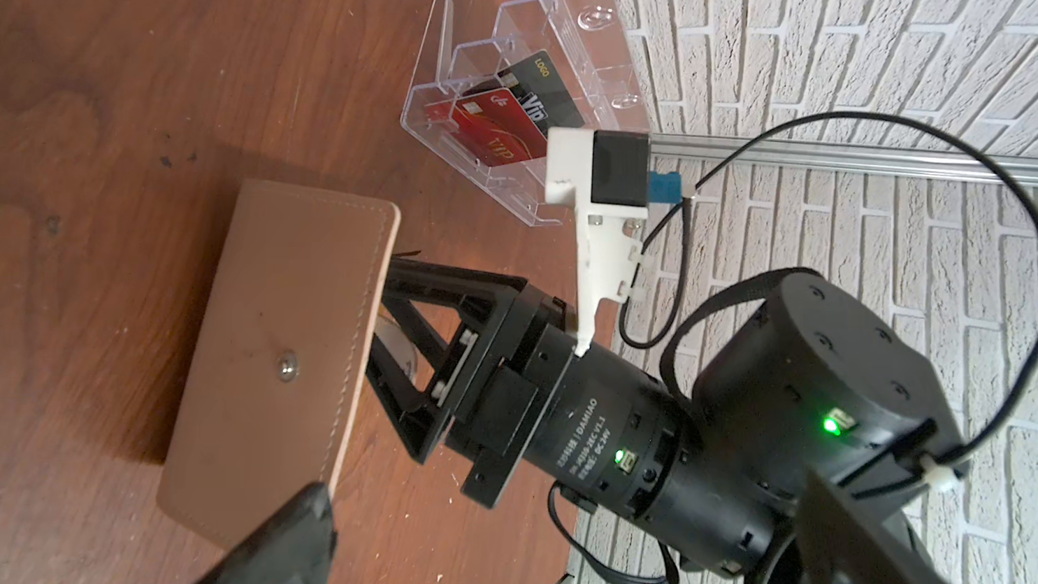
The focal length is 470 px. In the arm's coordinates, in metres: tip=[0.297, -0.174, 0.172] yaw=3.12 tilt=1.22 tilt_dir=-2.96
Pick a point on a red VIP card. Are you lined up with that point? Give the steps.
Red VIP card: at (502, 136)
Going straight down, the gripper lands at: (93, 347)
Gap right in the picture ≈ 0.209 m
Gap up in the picture ≈ 0.044 m
Picture right, in the arm's axes = (cos(yaw), sin(yaw)) = (cos(3.12), sin(3.12)) = (-1.000, 0.022)
Picture up, in the arm's axes = (-sin(yaw), cos(yaw)) = (-0.022, -1.000)
Move = gap right × picture right + gap up × picture up = 0.209 × (-1.000, 0.022) + 0.044 × (-0.022, -1.000) = (-0.210, -0.039) m
New position = tip + move = (0.297, -0.174) + (-0.210, -0.039) = (0.087, -0.213) m
Distance to move = √((-0.210)² + (-0.039)²) = 0.214 m
Lined up (within 0.02 m)? 0.214 ≥ 0.02, so no
